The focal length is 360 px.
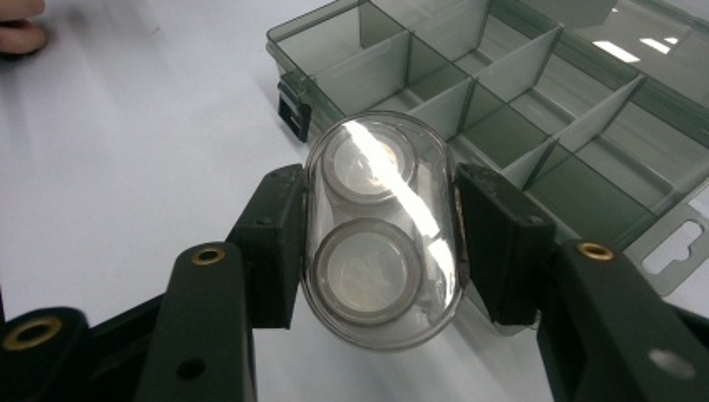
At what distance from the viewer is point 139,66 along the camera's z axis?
0.259m

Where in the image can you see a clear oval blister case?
(382, 230)

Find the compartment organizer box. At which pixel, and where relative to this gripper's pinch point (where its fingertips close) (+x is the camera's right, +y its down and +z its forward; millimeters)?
(502, 108), offset (61, -50, 57)

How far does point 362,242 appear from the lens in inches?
3.35

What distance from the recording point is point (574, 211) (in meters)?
0.167

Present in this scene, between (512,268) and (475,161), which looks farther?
(475,161)

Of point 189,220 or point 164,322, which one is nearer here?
point 164,322

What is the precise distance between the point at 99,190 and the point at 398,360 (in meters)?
0.186

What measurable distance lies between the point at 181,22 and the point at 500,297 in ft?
1.017

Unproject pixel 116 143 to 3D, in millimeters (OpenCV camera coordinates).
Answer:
(-146, -35, 222)

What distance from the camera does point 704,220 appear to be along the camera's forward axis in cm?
14.0

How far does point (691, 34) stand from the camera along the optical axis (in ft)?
0.801

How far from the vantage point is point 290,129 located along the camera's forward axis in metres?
0.220

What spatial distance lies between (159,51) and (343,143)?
0.247 m

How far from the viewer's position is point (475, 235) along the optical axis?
0.285 ft

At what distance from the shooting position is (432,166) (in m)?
0.089

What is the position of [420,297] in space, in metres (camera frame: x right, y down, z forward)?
(0.015, 0.022, 0.083)

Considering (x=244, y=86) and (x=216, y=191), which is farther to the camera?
(x=244, y=86)

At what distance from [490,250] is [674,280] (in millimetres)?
97
